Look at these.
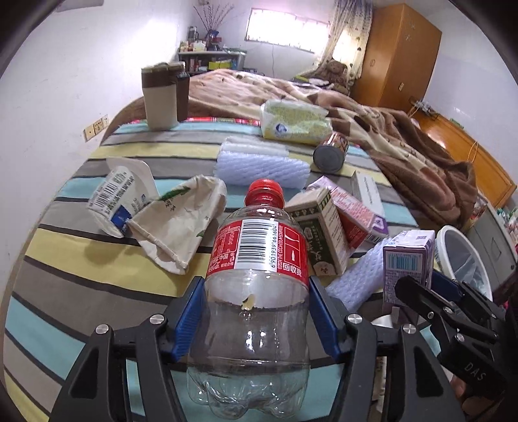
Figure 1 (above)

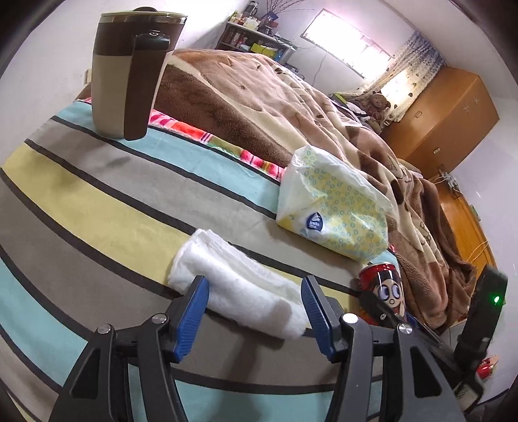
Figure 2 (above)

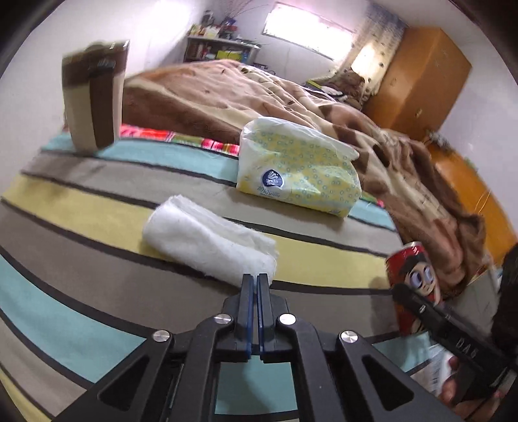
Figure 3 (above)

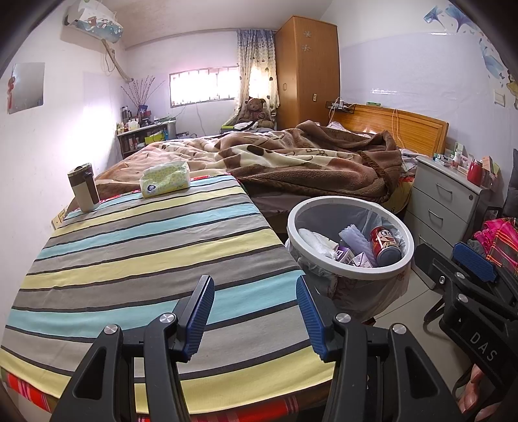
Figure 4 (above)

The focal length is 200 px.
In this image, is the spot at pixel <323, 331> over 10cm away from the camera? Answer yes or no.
no
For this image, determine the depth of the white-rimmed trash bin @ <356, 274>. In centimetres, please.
23.2cm
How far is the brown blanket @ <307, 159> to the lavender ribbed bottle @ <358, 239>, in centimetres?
64.8cm
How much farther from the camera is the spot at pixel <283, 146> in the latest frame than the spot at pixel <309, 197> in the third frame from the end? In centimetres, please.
90.4cm
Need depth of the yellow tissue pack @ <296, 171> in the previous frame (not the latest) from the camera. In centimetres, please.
18.7cm
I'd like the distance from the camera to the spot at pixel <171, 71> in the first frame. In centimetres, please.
23.7cm
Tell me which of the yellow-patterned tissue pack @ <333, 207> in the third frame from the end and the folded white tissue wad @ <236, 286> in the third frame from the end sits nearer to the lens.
the folded white tissue wad
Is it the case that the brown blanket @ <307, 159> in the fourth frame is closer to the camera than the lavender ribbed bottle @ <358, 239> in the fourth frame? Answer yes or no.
no
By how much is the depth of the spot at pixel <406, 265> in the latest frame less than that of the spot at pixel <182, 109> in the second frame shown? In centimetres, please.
3.9cm
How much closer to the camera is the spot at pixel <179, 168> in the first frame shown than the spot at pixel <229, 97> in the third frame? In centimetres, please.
23.5cm
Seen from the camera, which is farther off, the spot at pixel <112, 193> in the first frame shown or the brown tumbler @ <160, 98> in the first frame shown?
the brown tumbler @ <160, 98> in the first frame shown
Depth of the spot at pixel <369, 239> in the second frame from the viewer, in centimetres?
17.7cm
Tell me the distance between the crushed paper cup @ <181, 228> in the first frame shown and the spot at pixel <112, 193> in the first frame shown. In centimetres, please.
7.2cm
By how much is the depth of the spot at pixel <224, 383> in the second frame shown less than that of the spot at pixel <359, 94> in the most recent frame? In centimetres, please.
140.6cm
